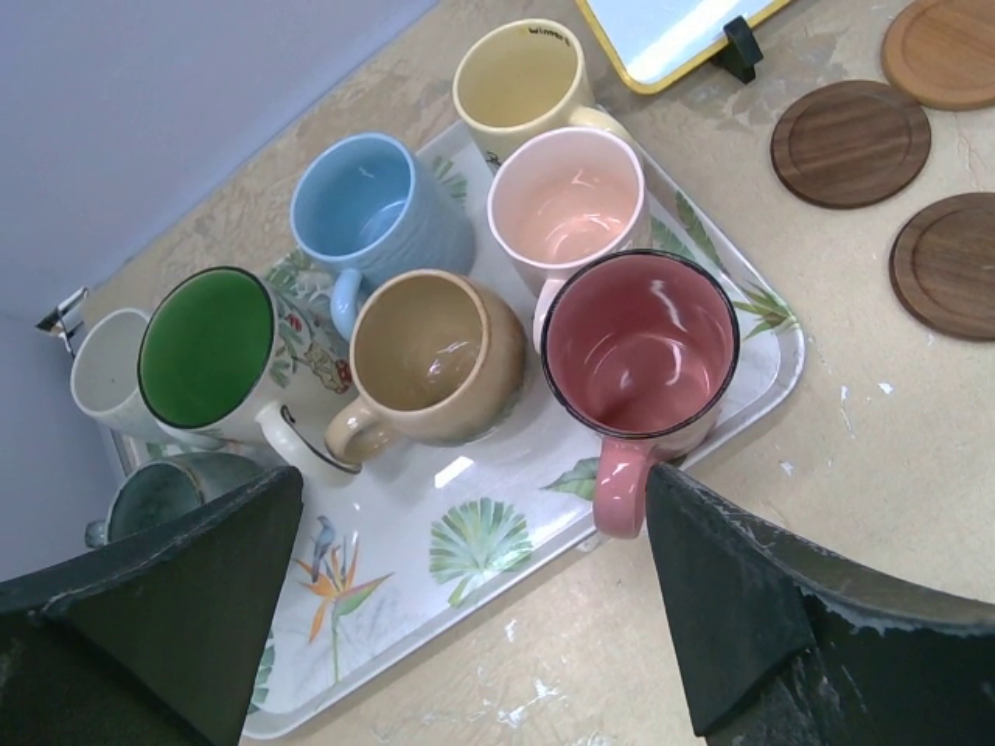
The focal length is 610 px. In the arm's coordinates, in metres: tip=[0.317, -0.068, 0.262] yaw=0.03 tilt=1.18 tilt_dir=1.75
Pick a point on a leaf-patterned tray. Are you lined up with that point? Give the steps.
Leaf-patterned tray: pixel (451, 524)
Spot straight below the gripper: (622, 537)
Gap right in the picture ≈ -0.110 m
Gap up in the picture ≈ 0.010 m
Picture right, in the arm's axes = (cos(yaw), sin(yaw)) = (cos(0.03), sin(0.03)) = (1.000, 0.030)
Picture up, in the arm's axes = (-sin(yaw), cos(yaw)) = (-0.030, 1.000)
Move = gap right × picture right + gap up × picture up = -0.110 × (1.000, 0.030) + 0.010 × (-0.030, 1.000) = (-0.110, 0.007) m
New position = tip + move = (0.317, -0.068) + (-0.110, 0.007) = (0.207, -0.061) m
Distance to move = √((-0.110)² + 0.007²) = 0.110 m
Lined up (within 0.02 m)? 0.110 ≥ 0.02, so no
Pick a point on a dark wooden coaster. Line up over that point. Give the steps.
Dark wooden coaster: pixel (851, 143)
Spot straight below the gripper: (622, 537)
Gap right in the picture ≈ 0.161 m
Gap up in the picture ≈ 0.235 m
Picture right, in the arm's axes = (cos(yaw), sin(yaw)) = (cos(0.03), sin(0.03)) = (1.000, 0.030)
Picture up, in the arm's axes = (-sin(yaw), cos(yaw)) = (-0.030, 1.000)
Move = gap right × picture right + gap up × picture up = 0.161 × (1.000, 0.030) + 0.235 × (-0.030, 1.000) = (0.154, 0.240) m
New position = tip + move = (0.317, -0.068) + (0.154, 0.240) = (0.471, 0.172) m
Distance to move = √(0.154² + 0.240²) = 0.285 m
Lined up to begin with (within 0.02 m)? 0.285 ≥ 0.02, so no
